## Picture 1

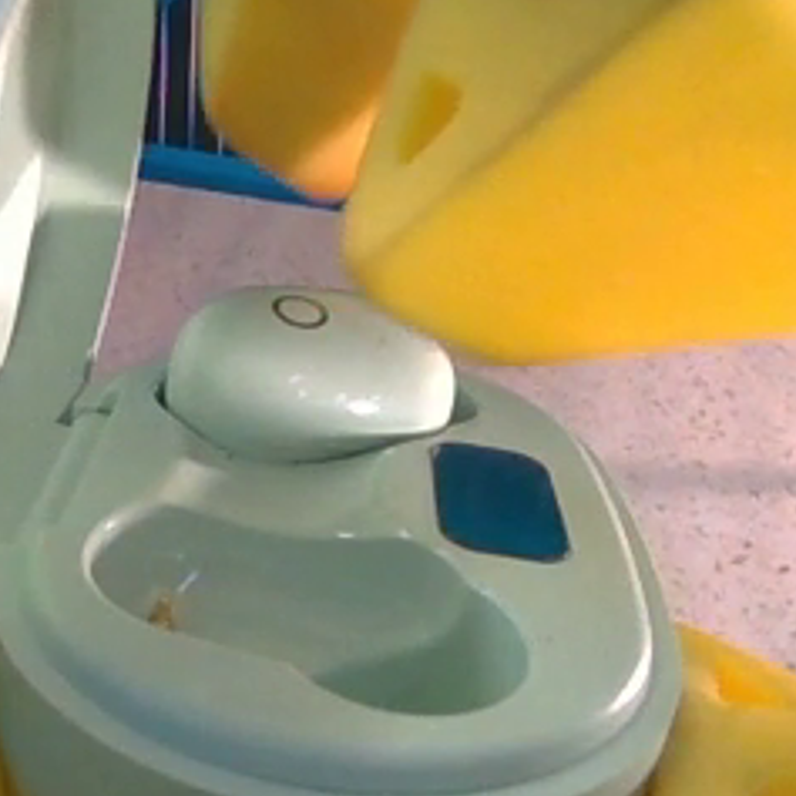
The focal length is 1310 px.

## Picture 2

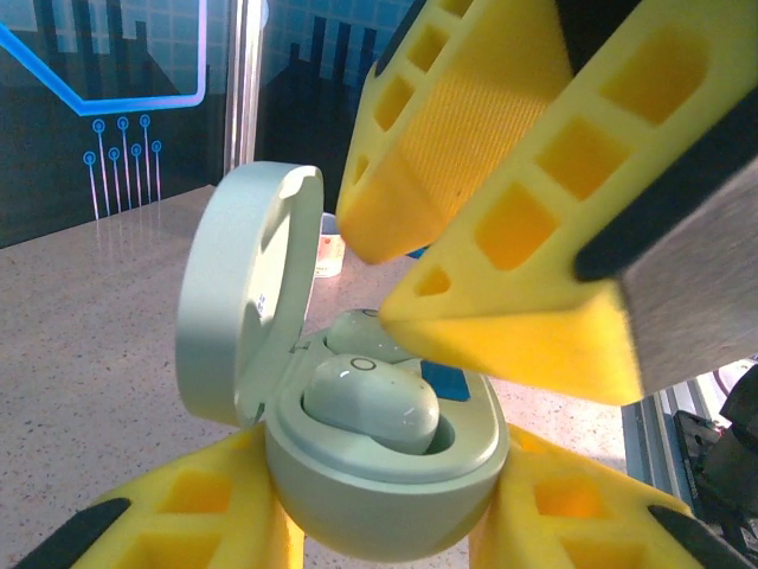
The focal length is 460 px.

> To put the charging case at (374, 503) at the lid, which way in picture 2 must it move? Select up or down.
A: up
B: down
A
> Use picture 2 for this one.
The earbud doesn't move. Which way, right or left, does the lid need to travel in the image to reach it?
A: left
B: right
B
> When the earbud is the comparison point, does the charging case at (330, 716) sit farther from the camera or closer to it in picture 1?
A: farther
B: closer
B
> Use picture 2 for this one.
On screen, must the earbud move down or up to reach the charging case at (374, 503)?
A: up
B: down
B
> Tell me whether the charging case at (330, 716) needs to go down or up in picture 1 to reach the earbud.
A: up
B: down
A
